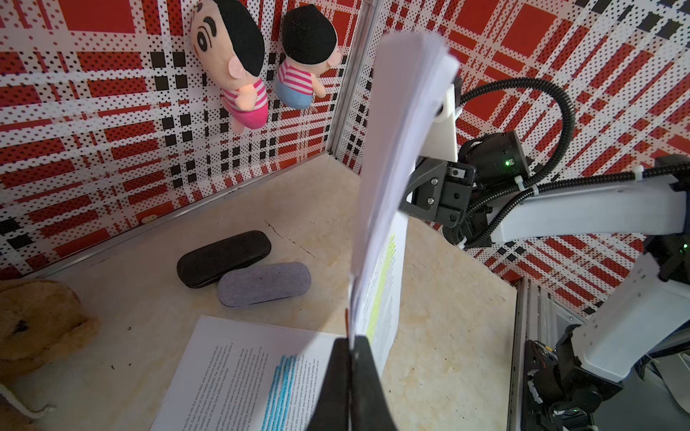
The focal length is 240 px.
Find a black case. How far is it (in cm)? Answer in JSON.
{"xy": [240, 250], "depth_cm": 46.3}
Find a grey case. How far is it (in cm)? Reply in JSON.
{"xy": [262, 283], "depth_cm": 42.7}
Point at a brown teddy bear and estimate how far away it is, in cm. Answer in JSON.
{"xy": [63, 334], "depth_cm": 29.4}
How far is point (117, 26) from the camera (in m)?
0.31
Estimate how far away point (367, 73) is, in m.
0.73
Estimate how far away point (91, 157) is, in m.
0.37
